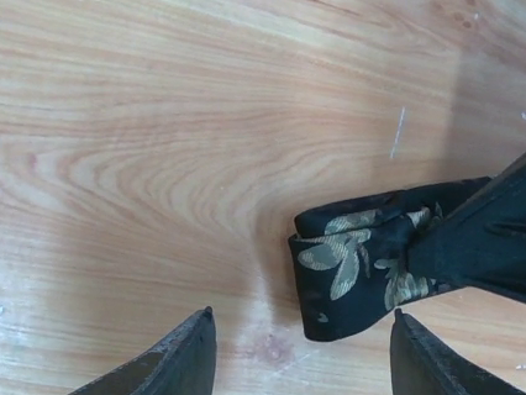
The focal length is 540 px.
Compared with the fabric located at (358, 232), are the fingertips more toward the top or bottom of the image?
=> bottom
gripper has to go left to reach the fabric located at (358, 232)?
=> no
